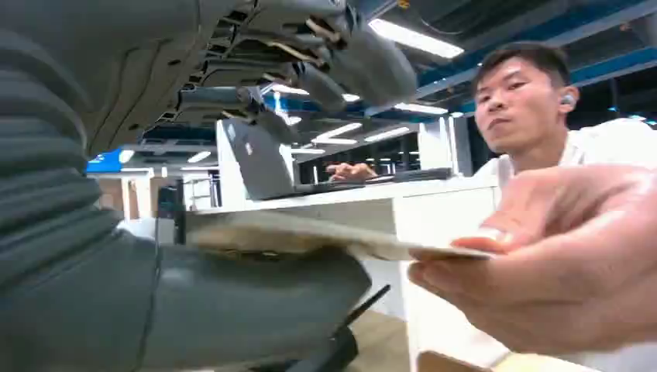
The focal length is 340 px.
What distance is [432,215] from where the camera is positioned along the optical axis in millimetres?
404

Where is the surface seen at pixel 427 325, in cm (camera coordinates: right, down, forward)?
(11.6, 16.2, 39.1)

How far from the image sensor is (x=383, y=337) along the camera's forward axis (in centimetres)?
55.9

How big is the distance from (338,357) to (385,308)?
0.856 ft

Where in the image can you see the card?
(310,231)

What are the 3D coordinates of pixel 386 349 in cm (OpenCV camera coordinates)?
(9.2, 25.0, 51.8)

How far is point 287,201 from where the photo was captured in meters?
0.607

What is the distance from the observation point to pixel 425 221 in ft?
1.303

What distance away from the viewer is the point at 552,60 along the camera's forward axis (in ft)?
2.015

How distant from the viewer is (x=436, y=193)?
0.410 metres

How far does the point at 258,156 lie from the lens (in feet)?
2.143

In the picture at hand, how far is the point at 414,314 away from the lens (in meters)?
0.382
